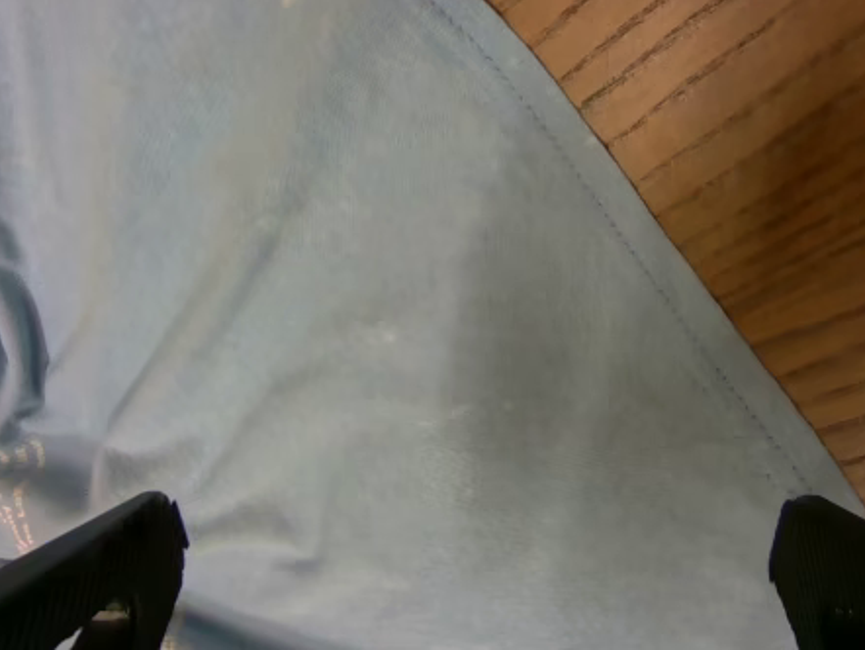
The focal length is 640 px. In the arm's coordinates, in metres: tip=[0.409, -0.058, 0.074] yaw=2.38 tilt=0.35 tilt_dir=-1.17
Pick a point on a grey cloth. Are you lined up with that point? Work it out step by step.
Grey cloth: at (312, 300)
Where the gripper would land: (577, 342)
Error right in the picture ≈ -0.081 m
Error up in the picture ≈ 0.003 m
Picture right, in the arm's axes = (cos(yaw), sin(yaw)) = (cos(2.38), sin(2.38)) = (-0.724, 0.690)
Picture up, in the arm's axes = (-sin(yaw), cos(yaw)) = (-0.690, -0.724)
Move = error right × picture right + error up × picture up = -0.081 × (-0.724, 0.690) + 0.003 × (-0.690, -0.724) = (0.057, -0.058) m
Goal = tip + move = (0.409, -0.058) + (0.057, -0.058) = (0.466, -0.116) m
Length of the move = √(0.057² + (-0.058)²) = 0.081 m
Lined up (within 0.02 m)? 0.081 ≥ 0.02, so no
